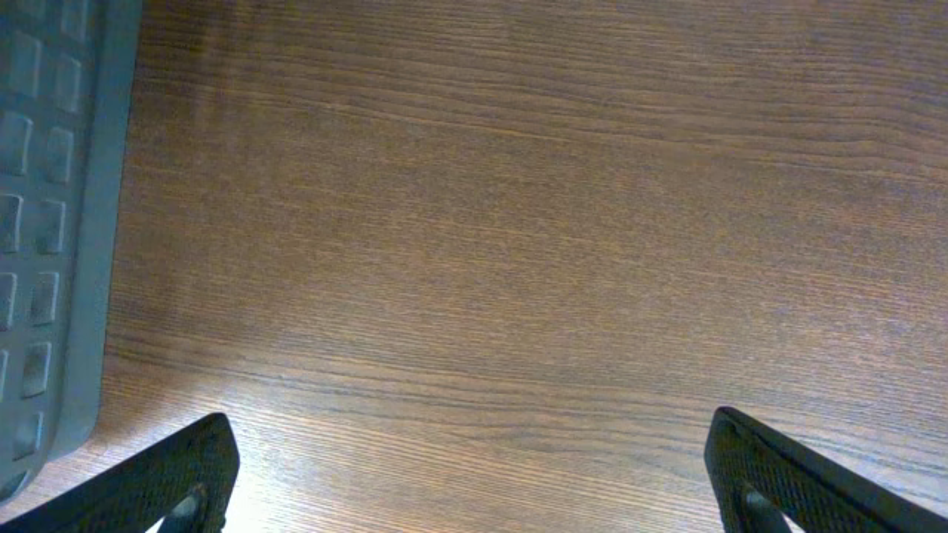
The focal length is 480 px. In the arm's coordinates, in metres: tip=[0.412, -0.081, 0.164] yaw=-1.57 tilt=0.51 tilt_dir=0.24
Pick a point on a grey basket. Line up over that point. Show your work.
Grey basket: pixel (67, 37)
Spot straight below the gripper: (513, 341)
Gap right in the picture ≈ -0.223 m
Gap up in the picture ≈ 0.154 m
Picture right, in the arm's axes = (cos(yaw), sin(yaw)) = (cos(-1.57), sin(-1.57)) = (0.001, -1.000)
Picture up, in the arm's axes = (-sin(yaw), cos(yaw)) = (1.000, 0.001)
Move = gap right * picture right + gap up * picture up = -0.223 * (0.001, -1.000) + 0.154 * (1.000, 0.001) = (0.154, 0.223) m
New position = tip + move = (0.412, -0.081) + (0.154, 0.223) = (0.566, 0.142) m
Distance to move = sqrt(0.154^2 + 0.223^2) = 0.271 m
Lined up already (within 0.02 m)? 0.271 >= 0.02, so no
